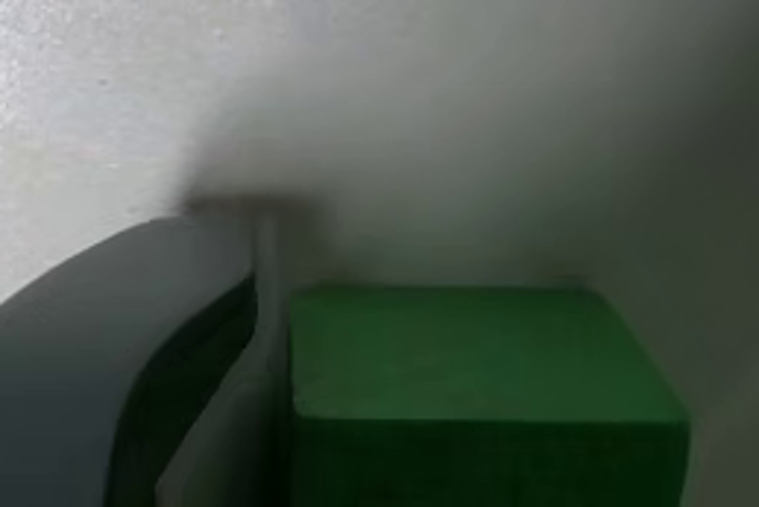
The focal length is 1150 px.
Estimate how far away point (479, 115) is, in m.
0.13
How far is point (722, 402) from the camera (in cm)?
14.5
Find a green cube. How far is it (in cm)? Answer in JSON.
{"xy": [476, 473], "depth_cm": 10.3}
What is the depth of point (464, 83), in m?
0.13
